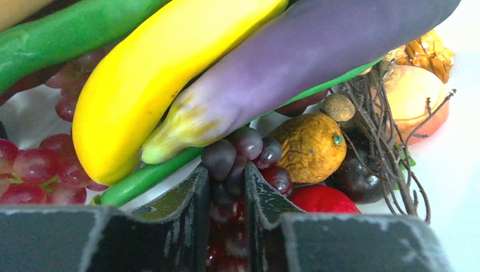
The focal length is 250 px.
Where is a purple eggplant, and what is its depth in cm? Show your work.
Location: (329, 36)
Opposite edges: (271, 21), (305, 89)
Apparent size = sqrt((305 - 271)^2 + (89 - 21)^2) = 76 px
Real size: about 3.7 cm
Depth = focal length * real size / apparent size = 250 * 3.7 / 76 = 12.2 cm
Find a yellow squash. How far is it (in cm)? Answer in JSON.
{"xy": [195, 29], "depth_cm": 10.9}
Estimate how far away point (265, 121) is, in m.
0.194
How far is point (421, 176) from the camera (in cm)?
19.5
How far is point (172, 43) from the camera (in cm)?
10.8
